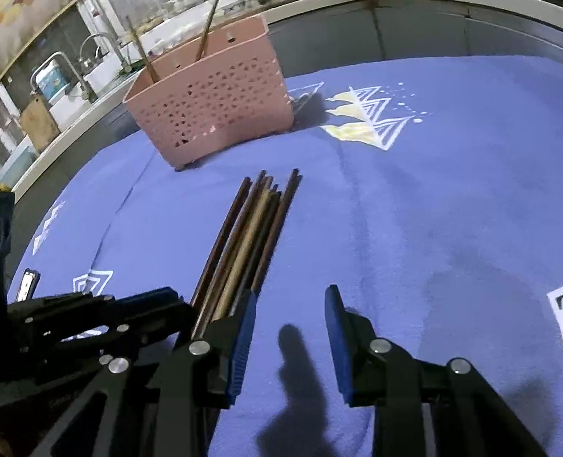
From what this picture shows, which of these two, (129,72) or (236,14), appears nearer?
(236,14)

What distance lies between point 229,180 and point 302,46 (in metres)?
0.677

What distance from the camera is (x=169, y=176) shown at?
0.300 metres

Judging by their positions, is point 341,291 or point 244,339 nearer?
point 244,339

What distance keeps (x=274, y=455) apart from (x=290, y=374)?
1.82 inches

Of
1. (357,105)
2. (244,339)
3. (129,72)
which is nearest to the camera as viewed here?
(244,339)

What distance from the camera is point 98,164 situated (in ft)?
1.638

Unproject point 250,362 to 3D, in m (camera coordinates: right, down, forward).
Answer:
(-0.018, 0.074, 0.137)

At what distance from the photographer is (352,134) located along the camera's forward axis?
0.754 ft

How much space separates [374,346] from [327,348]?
0.057 metres

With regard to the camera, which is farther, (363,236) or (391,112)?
(391,112)

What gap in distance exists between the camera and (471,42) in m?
0.390

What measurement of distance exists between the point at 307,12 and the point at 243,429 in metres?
0.905

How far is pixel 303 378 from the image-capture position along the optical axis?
0.400 ft

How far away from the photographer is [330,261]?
15.9cm

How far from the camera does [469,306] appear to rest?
0.361ft

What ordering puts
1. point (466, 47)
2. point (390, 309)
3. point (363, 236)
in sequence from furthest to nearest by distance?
1. point (466, 47)
2. point (363, 236)
3. point (390, 309)

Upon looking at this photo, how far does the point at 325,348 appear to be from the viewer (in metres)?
0.128

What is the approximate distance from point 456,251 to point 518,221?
5.3 cm

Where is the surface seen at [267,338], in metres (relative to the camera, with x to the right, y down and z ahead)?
(-0.008, 0.061, 0.143)

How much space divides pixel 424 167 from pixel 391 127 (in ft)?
0.209

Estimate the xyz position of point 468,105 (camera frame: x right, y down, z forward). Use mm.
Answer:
(190, -127, 207)

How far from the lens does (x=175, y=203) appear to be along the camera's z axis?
0.845 feet
